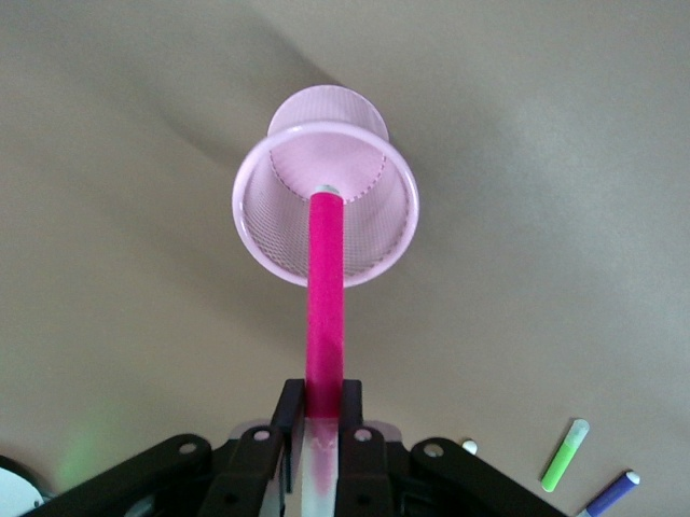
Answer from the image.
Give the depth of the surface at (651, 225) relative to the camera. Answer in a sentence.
I'd estimate 32.2 cm.
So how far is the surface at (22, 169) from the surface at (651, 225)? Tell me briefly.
roughly 46.2 cm
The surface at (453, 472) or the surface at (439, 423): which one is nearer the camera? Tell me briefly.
The surface at (453, 472), by the look of it.
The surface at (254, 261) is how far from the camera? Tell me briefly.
33.1 cm or so.
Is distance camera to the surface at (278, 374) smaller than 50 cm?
yes
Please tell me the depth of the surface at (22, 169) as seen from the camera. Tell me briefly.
Close to 28.4 cm.
